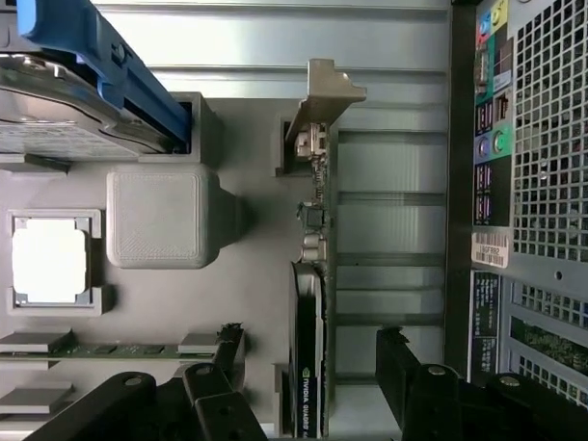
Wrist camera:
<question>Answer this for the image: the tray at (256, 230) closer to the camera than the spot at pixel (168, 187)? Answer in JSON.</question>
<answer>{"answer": false}</answer>
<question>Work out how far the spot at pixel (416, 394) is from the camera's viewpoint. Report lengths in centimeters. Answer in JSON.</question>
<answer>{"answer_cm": 9.0}</answer>
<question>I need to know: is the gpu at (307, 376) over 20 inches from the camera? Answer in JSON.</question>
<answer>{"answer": false}</answer>
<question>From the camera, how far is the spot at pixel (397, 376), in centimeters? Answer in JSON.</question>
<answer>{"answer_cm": 11.6}</answer>
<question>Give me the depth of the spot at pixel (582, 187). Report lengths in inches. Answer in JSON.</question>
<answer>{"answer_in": 5.8}</answer>
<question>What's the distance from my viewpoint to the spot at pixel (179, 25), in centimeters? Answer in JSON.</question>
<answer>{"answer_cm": 24.4}</answer>
